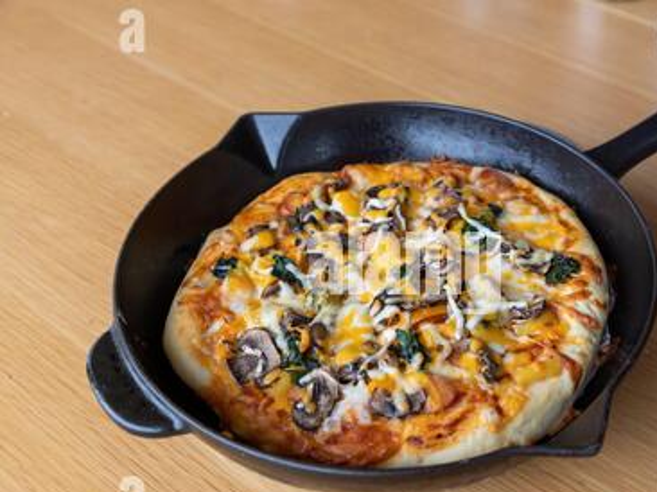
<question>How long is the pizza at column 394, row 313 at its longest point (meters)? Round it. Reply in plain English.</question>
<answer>Roughly 0.23 m at its longest.</answer>
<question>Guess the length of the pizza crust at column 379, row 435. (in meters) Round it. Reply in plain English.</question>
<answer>I'd say 0.22 m.</answer>
